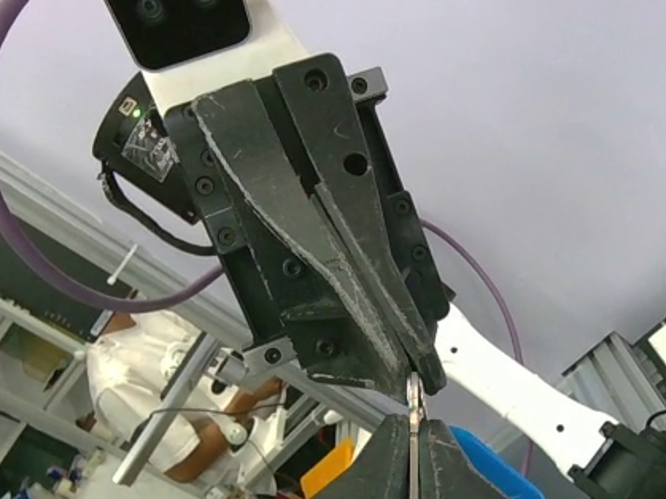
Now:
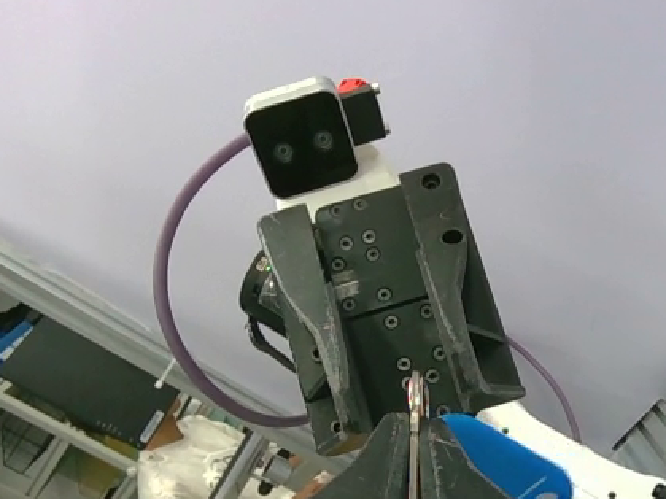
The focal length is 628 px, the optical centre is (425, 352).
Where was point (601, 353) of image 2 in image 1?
[562, 282]
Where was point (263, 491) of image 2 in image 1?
[216, 390]
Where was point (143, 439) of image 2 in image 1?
[94, 332]
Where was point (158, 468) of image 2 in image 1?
[109, 353]
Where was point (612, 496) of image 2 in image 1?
[560, 429]
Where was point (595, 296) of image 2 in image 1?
[562, 225]
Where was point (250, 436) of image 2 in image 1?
[204, 336]
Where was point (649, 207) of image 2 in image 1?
[627, 139]
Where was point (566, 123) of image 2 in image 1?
[554, 41]
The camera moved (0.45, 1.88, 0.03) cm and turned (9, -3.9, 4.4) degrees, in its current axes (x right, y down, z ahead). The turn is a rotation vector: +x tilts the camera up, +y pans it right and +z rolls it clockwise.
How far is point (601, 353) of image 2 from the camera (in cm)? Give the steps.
Match in image 1: (562, 282)
Lens distortion: small
Corrected for the turn = (562, 282) rotated by (-9, 3.9, -4.4) degrees = (604, 368)
Shift in y = 368 − 353 = 15 px
Pixels from centre = 368 − 352 = 16 px
Depth = (focal length × move down − pixels from centre × move ahead) / shift = (628 × 1.88 − 16 × 0.03) / 15 = (1180.64 − 0.48) / 15 = 1180.16 / 15 = 78.7 cm
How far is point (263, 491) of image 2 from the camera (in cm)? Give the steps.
Match in image 1: (216, 390)
Lens distortion: small
Corrected for the turn = (216, 390) rotated by (-9, 3.9, -4.4) degrees = (265, 503)
Shift in y = 503 − 491 = 12 px
Pixels from centre = 503 − 352 = 151 px
Depth = (focal length × move down − pixels from centre × move ahead) / shift = (628 × 1.88 − 151 × 0.03) / 12 = (1180.64 − 4.53) / 12 = 1176.11 / 12 = 98.0 cm
